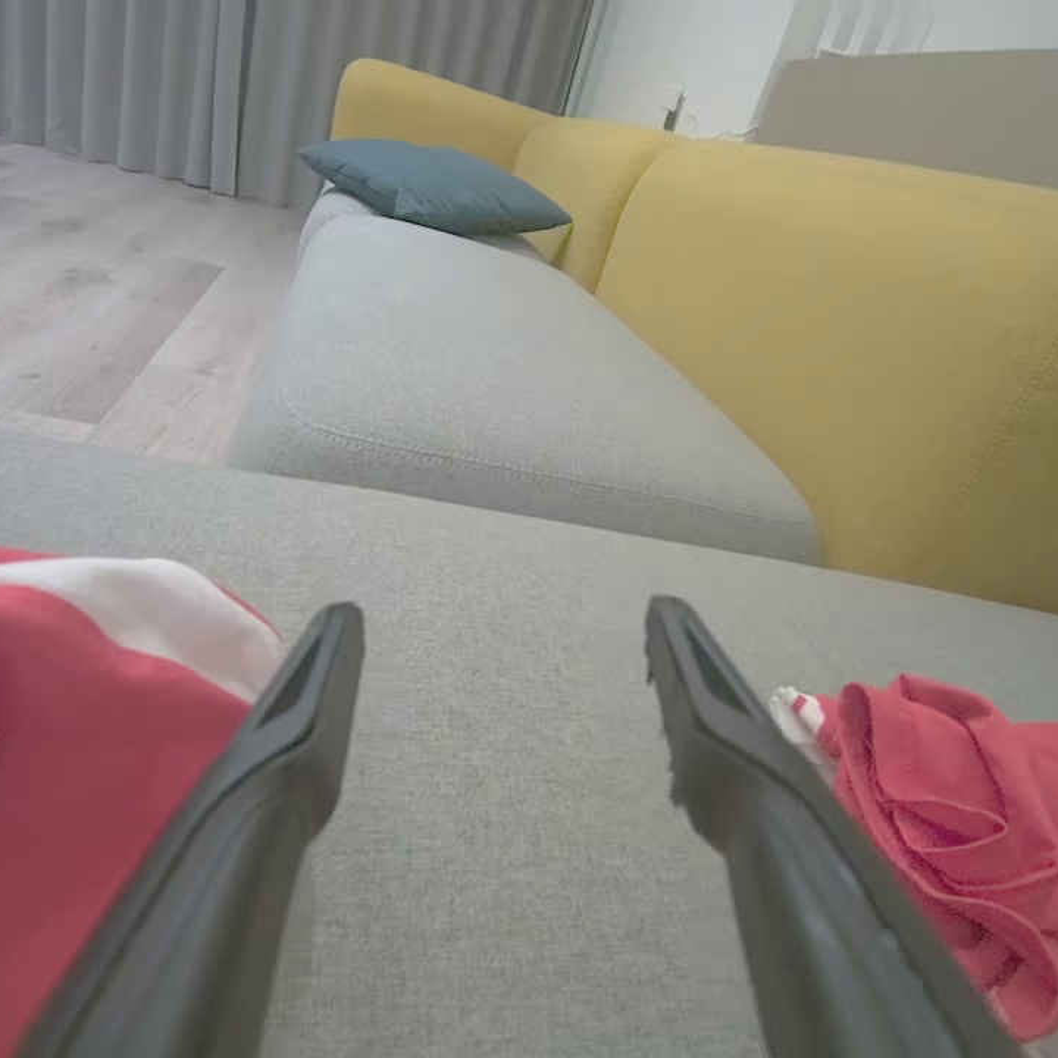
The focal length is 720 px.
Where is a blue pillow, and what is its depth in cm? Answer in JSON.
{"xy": [431, 185], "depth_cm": 151.8}
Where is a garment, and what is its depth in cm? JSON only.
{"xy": [1024, 817], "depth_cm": 21.1}
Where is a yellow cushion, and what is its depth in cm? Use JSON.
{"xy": [992, 350], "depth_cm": 60.9}
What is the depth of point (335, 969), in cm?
17.7
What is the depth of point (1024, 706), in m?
0.380
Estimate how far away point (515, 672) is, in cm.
28.9
